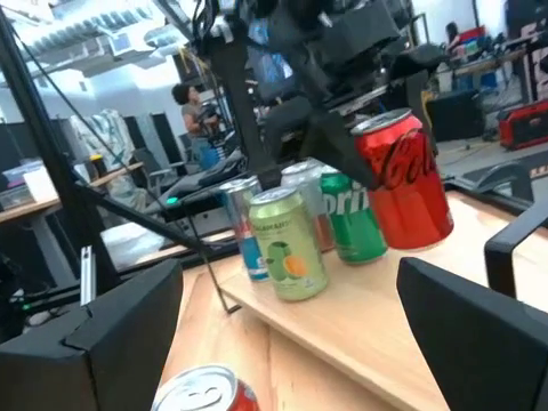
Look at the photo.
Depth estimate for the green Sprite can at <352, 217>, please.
44.5 centimetres
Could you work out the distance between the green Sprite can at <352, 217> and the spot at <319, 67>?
18.0 centimetres
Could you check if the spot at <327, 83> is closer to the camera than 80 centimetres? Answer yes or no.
Yes
